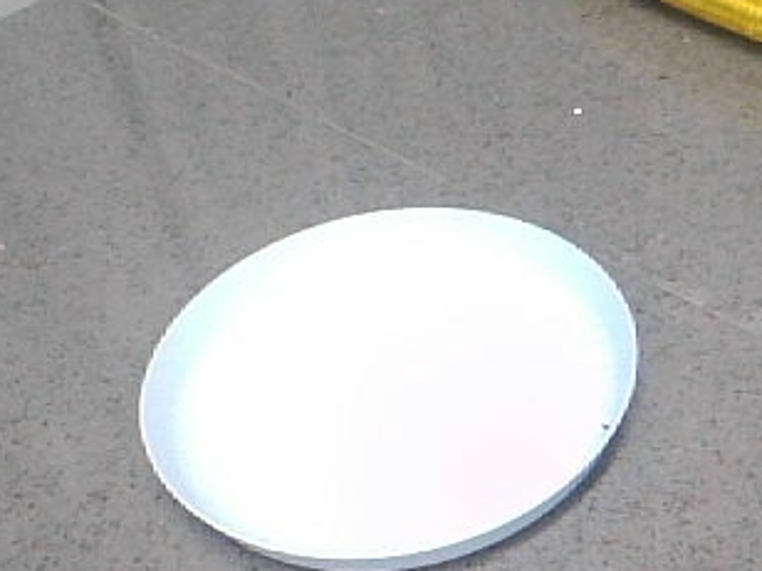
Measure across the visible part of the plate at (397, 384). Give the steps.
True size ≈ 18.2 cm
Edges: (143, 425), (638, 355)
Apparent size = √((638 - 143)² + (425 - 355)²) = 500 px
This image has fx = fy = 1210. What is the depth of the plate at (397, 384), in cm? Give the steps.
Depth = focal length · true size / apparent size = 1210 · 18.2 / 500 = 44.0 cm
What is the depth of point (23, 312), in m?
0.523
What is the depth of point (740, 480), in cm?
41.1
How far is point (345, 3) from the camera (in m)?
0.677
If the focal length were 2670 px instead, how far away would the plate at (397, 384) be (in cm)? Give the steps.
Depth = focal length · true size / apparent size = 2670 · 18.2 / 500 = 97.2 cm
